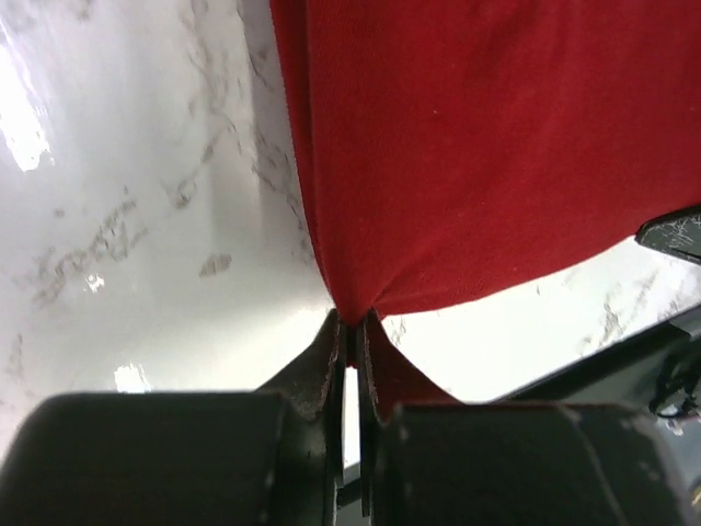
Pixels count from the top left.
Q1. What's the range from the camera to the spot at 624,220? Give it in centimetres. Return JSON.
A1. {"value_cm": 20.3}

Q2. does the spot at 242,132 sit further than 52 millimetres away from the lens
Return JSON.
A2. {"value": true}

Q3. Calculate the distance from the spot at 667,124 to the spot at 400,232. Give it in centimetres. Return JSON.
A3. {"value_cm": 13.6}

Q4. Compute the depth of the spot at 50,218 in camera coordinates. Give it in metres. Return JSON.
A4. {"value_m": 0.112}

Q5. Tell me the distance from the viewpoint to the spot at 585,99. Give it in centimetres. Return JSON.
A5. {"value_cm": 16.5}

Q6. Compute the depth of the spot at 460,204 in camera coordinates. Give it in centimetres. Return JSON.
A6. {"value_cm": 15.7}

